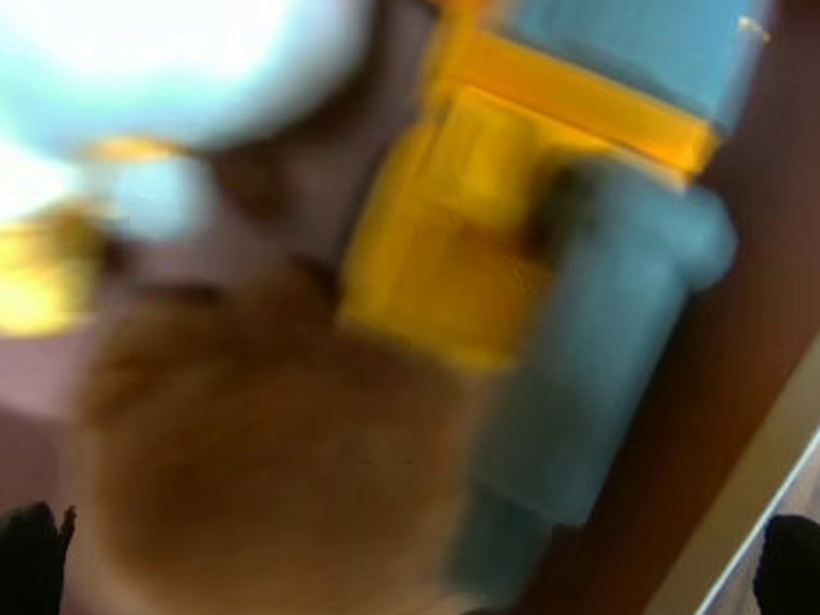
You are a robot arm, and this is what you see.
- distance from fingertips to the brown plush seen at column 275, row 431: 6.1 cm
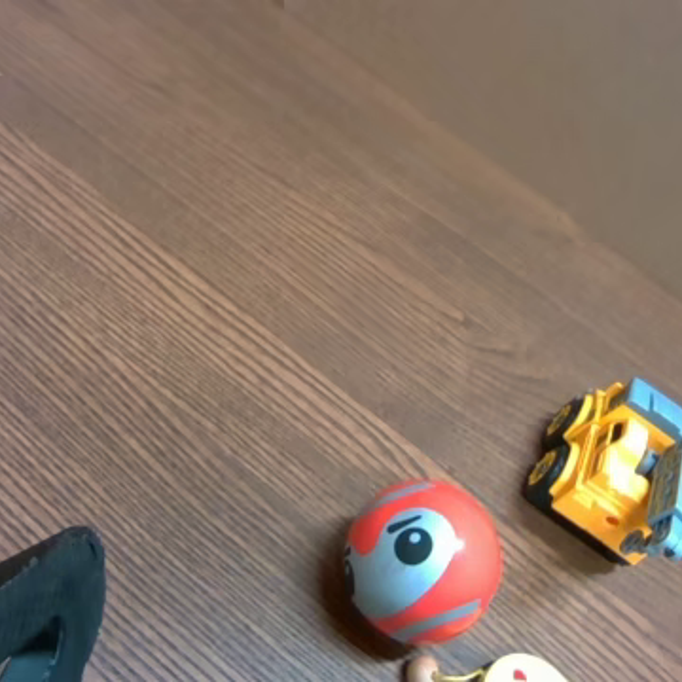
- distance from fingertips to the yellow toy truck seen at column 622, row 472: 21.1 cm
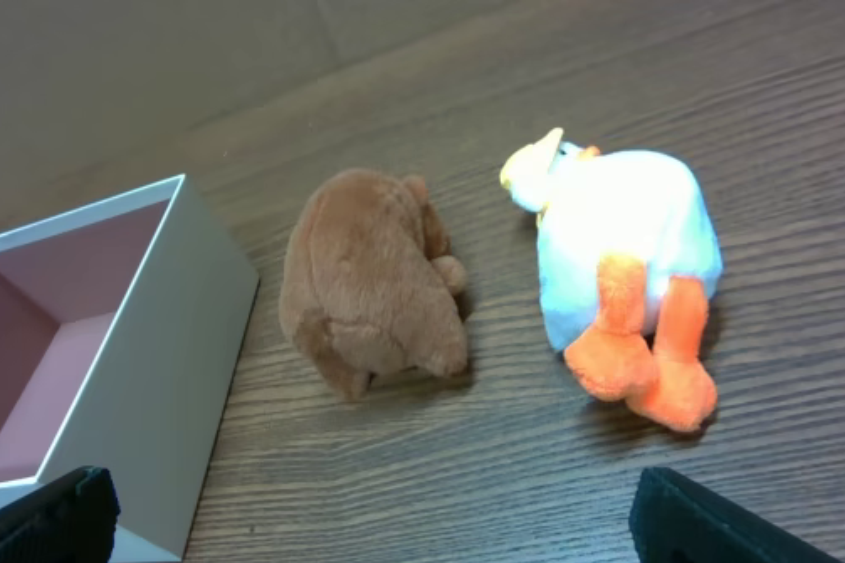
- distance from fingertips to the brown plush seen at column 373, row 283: 14.4 cm
